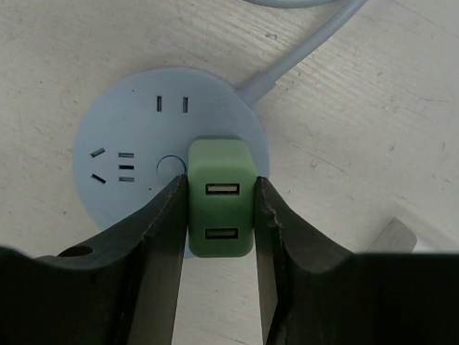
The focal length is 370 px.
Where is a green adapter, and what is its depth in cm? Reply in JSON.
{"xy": [221, 168], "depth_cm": 13.6}
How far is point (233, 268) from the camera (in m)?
0.23
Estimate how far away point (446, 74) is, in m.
0.21
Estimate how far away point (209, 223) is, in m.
0.14
